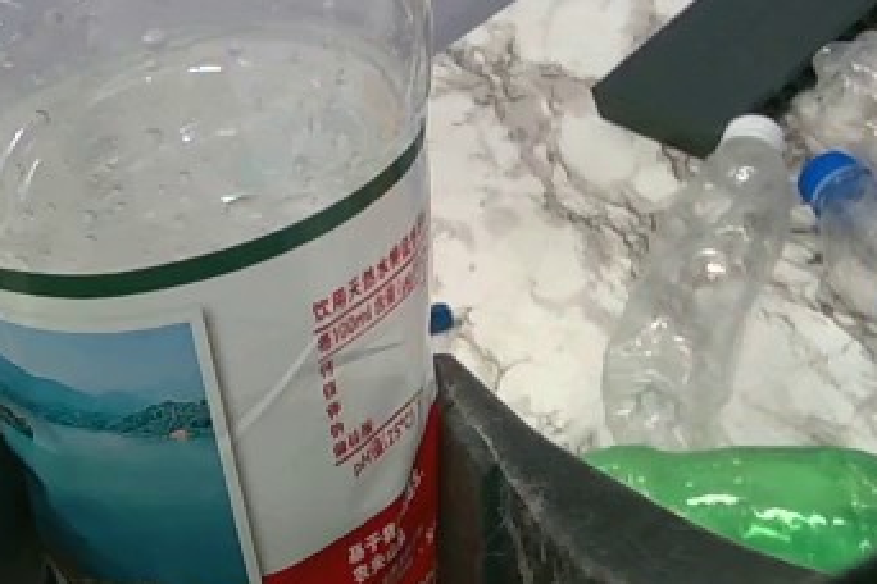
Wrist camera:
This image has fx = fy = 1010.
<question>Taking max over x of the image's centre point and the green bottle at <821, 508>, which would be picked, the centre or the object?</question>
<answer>The object.</answer>
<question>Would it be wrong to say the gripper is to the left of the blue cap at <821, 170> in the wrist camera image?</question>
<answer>No.</answer>
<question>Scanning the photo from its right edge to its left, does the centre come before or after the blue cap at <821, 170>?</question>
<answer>After.</answer>
